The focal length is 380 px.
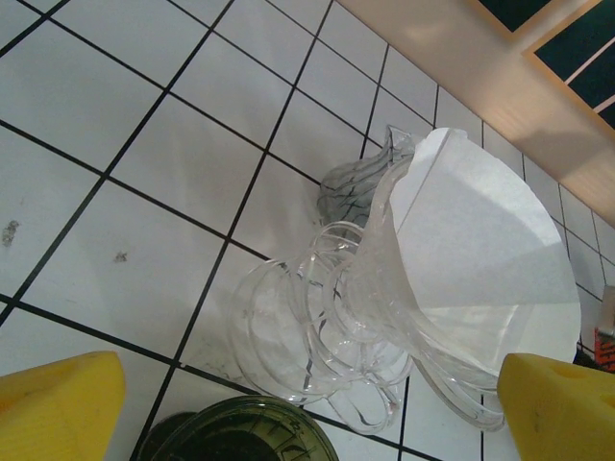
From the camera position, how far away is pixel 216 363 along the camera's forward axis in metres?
0.26

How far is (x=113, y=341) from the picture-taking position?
0.774ft

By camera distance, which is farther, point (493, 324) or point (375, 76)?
point (375, 76)

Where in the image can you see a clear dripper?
(316, 326)

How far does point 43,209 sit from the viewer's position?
243 mm

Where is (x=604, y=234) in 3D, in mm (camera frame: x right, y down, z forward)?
(551, 4, 693)

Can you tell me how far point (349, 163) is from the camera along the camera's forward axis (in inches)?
14.47

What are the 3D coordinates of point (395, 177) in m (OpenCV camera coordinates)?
(0.035, -0.021, 0.146)

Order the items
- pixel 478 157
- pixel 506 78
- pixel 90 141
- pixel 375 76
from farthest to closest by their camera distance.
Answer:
pixel 506 78
pixel 375 76
pixel 90 141
pixel 478 157

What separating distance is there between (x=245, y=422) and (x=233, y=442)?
1.6 cm

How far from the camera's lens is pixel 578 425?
2.66 inches

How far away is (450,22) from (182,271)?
0.48 m

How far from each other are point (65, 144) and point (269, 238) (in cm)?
16.4

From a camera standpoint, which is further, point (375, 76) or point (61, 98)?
point (375, 76)

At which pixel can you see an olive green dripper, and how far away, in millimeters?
[239,431], 200 millimeters

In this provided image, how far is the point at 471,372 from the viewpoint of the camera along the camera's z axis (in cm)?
14.5

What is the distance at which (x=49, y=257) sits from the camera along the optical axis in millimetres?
235

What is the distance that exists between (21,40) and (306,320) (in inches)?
11.76

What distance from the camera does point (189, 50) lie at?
1.159 feet

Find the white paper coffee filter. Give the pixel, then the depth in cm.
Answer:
(480, 239), 18.3 cm
